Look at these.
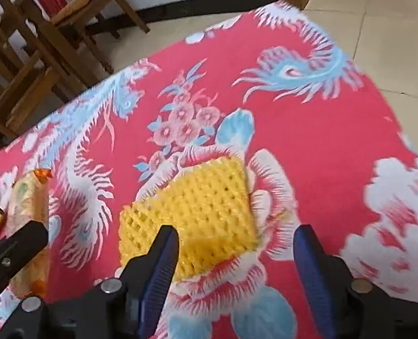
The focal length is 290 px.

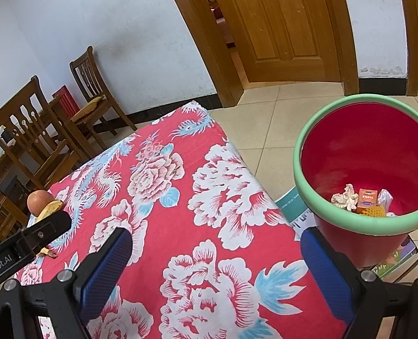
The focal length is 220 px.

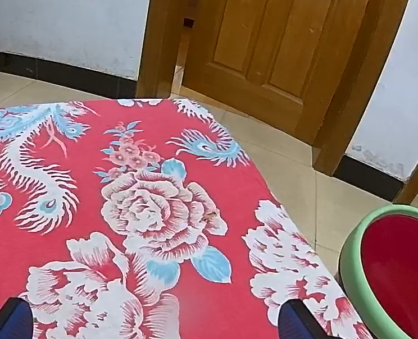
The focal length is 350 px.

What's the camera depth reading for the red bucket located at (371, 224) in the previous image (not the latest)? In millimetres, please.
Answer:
180 mm
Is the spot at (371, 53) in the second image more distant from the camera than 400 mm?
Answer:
yes
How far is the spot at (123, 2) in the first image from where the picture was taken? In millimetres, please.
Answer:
1481 mm
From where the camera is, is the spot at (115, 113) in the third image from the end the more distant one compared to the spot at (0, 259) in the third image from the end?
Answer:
yes
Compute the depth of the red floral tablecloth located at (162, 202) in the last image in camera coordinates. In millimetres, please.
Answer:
323 mm
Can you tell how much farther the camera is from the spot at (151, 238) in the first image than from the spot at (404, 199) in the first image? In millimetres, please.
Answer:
33 mm
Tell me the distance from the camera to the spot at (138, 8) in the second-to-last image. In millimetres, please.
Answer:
1202 mm
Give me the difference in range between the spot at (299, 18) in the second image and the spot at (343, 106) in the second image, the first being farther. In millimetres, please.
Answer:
817 mm
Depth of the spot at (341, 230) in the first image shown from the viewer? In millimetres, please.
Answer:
133 mm
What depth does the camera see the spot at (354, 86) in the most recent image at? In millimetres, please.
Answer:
1300 mm
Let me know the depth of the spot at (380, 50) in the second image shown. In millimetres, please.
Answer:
854 mm
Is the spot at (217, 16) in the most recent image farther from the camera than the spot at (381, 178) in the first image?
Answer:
yes
